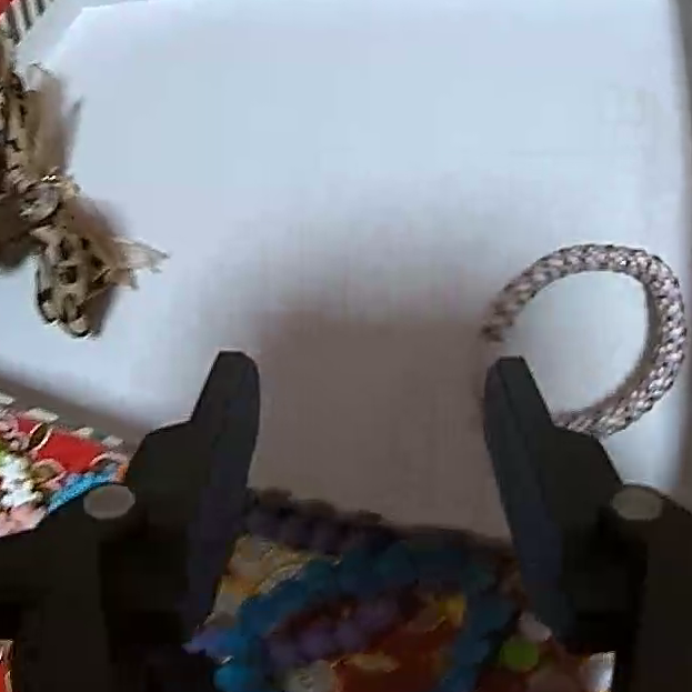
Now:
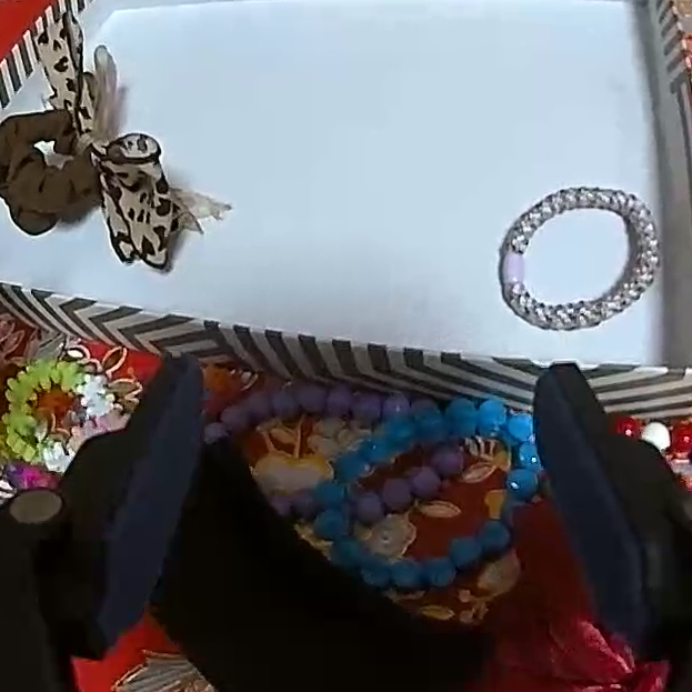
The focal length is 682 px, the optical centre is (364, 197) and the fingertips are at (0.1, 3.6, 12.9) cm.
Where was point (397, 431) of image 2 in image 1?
[320, 574]
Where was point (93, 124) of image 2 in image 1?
[24, 158]
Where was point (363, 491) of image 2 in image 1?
[276, 641]
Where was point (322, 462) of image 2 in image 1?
[244, 588]
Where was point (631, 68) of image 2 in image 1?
[667, 72]
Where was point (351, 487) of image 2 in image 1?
[258, 638]
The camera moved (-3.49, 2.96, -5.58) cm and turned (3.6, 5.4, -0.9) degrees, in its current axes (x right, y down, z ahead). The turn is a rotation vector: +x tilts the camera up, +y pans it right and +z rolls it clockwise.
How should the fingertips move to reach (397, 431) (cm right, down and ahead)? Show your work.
Match in image 1: (320, 574)
Lens distortion: too large to triangulate
Estimated depth ~ 19.0 cm
Right of the camera ~ 1.0 cm
Down from the camera ~ 6.8 cm
Offset = (right, down, depth) - fingertips = (1.0, 6.8, 19.0) - (0.1, 3.6, 12.9) = (0.9, 3.2, 6.1) cm
If I closed now, would that point be between the fingertips? no
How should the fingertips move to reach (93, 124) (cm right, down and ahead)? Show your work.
Match in image 1: (24, 158)
Lens distortion: too large to triangulate
Estimated depth ~ 29.0 cm
Right of the camera ~ -12.2 cm
Down from the camera ~ -3.3 cm
Offset = (right, down, depth) - fingertips = (-12.2, -3.3, 29.0) - (0.1, 3.6, 12.9) = (-12.3, -6.9, 16.1) cm
If I closed now, would that point be between the fingertips? no
